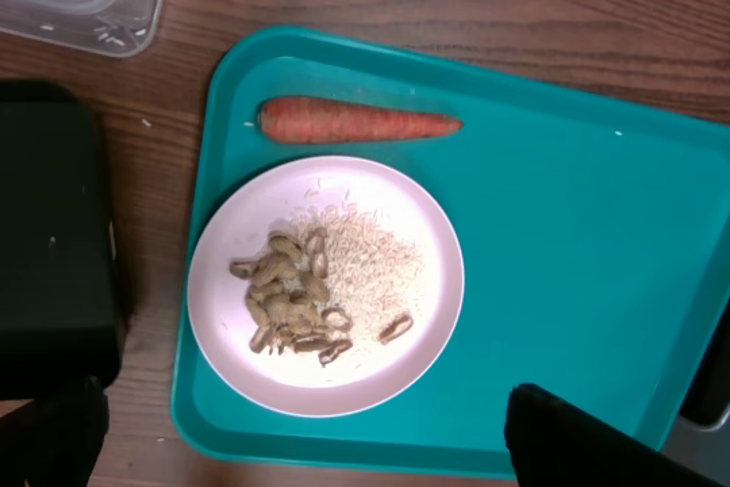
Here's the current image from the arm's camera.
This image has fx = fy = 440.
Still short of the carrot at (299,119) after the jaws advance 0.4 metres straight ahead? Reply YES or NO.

NO.

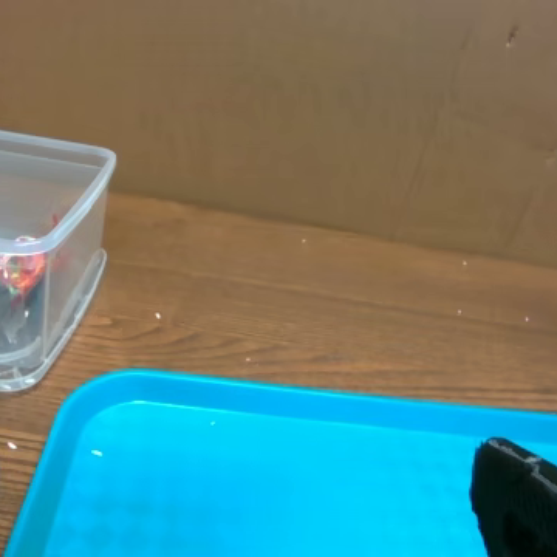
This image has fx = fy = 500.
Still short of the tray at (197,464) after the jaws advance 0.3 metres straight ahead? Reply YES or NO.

NO.

